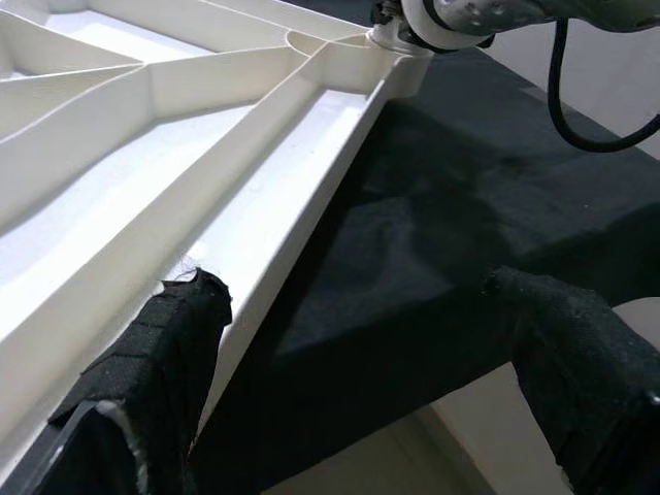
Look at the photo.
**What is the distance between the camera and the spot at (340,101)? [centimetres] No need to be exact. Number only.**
32

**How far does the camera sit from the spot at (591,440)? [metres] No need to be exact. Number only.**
0.07

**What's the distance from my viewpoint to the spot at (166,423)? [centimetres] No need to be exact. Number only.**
7

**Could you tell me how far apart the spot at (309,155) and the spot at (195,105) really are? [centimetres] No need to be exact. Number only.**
7

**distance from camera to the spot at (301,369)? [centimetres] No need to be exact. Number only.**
18

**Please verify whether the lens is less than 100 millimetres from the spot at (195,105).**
No

